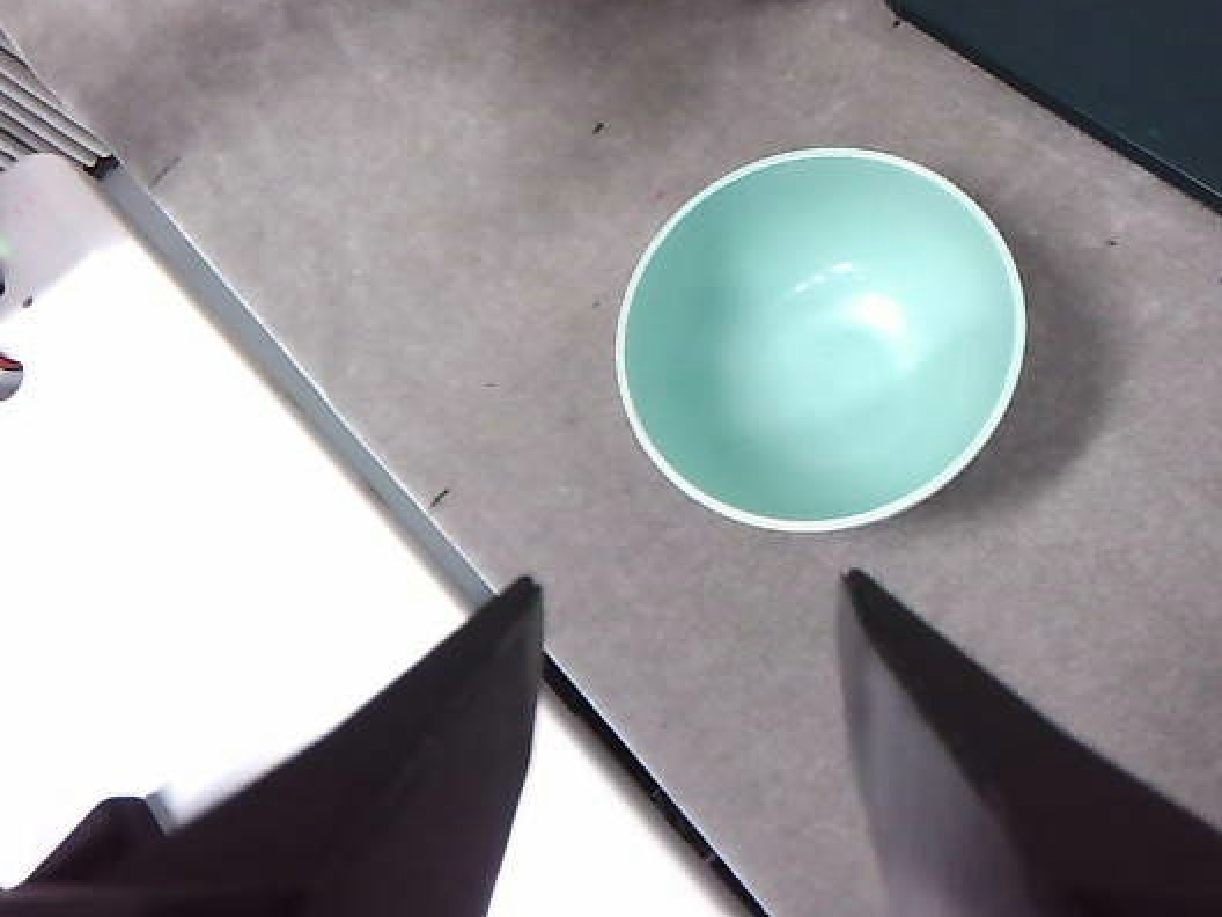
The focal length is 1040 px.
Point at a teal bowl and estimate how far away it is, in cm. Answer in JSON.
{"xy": [822, 327], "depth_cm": 36.1}
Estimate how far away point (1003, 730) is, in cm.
8.5
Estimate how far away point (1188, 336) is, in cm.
32.7
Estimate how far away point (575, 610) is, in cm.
35.4
